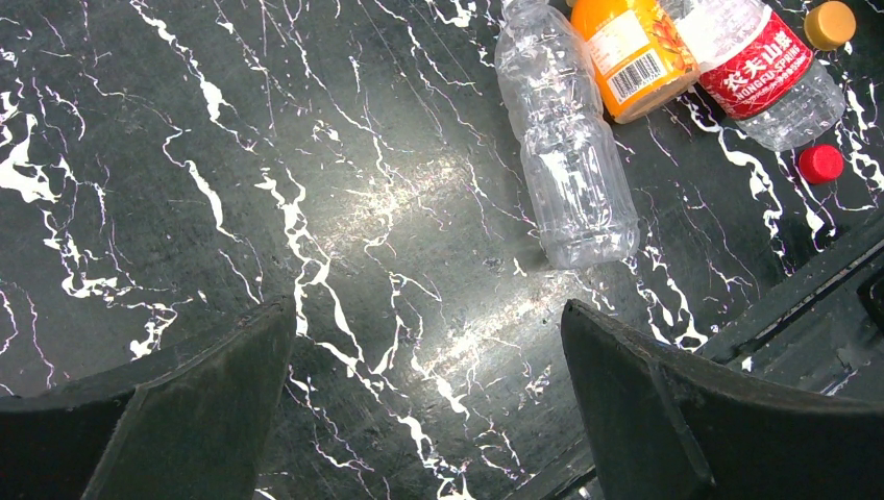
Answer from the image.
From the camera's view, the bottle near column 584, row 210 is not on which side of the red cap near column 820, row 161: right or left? right
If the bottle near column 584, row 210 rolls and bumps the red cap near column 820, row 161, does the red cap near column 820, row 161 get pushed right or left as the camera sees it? right
